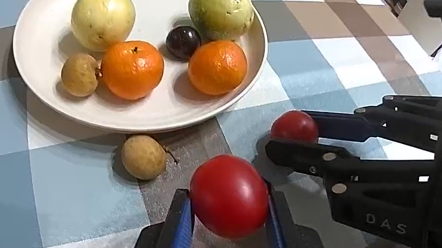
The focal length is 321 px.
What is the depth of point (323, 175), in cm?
16.8
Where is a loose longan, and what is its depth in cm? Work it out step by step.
Pixel: (143, 157)
Edge pixels: (125, 140), (160, 174)
Span in pixels = √((160 − 125)² + (174 − 140)²) = 49 px
True span ≈ 2.8 cm
Distance = focal length × true span / span in pixels = 321 × 2.8 / 49 = 18.3 cm
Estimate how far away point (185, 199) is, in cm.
11.6
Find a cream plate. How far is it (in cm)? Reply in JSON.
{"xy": [134, 117], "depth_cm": 20.5}
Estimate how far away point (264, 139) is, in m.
0.227
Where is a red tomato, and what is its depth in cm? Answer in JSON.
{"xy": [230, 194], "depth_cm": 11.2}
